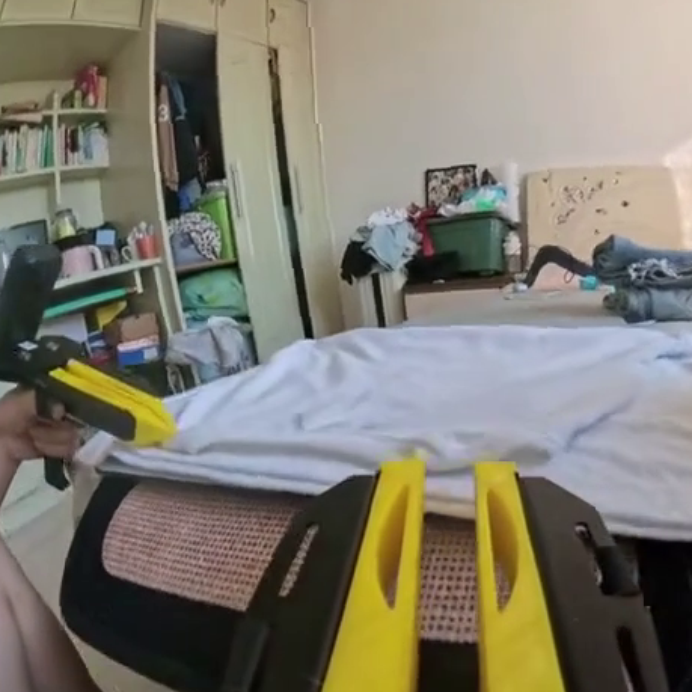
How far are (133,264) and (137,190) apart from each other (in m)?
0.494

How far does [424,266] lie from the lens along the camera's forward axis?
7.865 ft

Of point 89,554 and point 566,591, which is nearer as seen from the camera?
point 566,591

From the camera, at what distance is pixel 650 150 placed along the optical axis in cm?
200.5

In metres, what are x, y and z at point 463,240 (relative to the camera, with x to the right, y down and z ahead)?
(0.637, -0.620, 2.381)

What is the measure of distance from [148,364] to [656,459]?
240.0 centimetres

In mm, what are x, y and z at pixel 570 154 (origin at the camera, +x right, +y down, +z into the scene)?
(1249, -1238, 2277)

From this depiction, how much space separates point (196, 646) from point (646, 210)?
2.717 m

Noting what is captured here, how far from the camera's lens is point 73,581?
26.6 cm

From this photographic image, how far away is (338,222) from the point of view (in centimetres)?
320.5

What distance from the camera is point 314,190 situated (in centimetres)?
313.5

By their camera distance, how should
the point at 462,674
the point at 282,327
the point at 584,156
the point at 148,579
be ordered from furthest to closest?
the point at 282,327, the point at 584,156, the point at 148,579, the point at 462,674

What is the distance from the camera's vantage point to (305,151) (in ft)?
10.107

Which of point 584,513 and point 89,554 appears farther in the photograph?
point 89,554

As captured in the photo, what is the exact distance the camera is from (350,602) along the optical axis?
6.9cm

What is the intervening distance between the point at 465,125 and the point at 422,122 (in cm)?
29.7

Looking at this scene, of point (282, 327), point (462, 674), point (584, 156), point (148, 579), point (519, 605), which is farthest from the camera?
point (282, 327)

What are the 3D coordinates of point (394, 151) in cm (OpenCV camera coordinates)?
(27.4, -136.6, 290.6)

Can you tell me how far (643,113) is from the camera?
1992mm

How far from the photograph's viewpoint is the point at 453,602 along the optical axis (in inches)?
5.93

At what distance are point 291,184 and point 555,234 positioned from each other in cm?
176.7

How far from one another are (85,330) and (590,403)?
2612 millimetres

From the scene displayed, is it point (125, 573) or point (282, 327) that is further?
point (282, 327)
